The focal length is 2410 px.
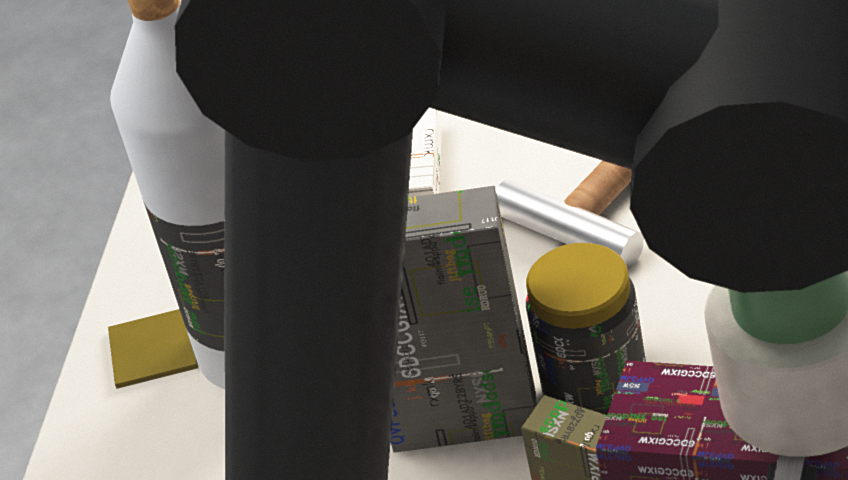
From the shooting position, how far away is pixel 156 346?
5.389 feet

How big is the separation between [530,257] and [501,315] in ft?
0.65

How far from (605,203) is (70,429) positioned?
0.39 m

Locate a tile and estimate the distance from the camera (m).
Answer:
(150, 348), 1.642 m

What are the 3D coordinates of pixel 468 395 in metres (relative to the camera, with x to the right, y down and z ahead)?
(0.028, 0.097, 1.507)

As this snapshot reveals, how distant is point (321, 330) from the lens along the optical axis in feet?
3.63

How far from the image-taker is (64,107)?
117.98 inches

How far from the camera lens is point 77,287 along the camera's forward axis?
2755 millimetres

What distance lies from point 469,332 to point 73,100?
5.316 ft

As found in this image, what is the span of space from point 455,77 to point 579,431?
0.48 m

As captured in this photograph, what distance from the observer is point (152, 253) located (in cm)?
171.8

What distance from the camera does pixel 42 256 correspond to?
9.196 ft

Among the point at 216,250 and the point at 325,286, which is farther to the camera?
the point at 216,250

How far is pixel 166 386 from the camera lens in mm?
1620

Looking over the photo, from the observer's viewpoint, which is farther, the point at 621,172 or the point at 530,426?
the point at 621,172

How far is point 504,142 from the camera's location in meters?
1.74

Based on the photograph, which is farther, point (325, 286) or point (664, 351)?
point (664, 351)

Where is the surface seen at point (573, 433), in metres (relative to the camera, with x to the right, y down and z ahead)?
(0.088, 0.114, 1.425)
